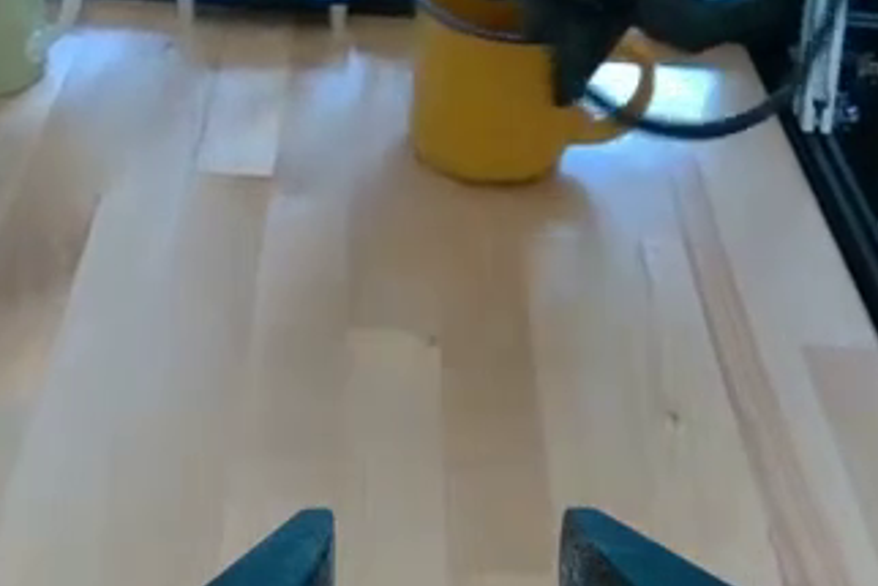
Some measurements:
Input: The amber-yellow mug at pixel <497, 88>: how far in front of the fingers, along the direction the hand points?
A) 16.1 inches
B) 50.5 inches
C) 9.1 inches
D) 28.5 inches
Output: A
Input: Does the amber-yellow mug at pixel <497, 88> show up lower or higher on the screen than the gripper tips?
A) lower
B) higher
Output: B
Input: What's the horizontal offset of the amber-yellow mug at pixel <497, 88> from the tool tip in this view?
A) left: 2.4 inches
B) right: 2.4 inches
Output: B
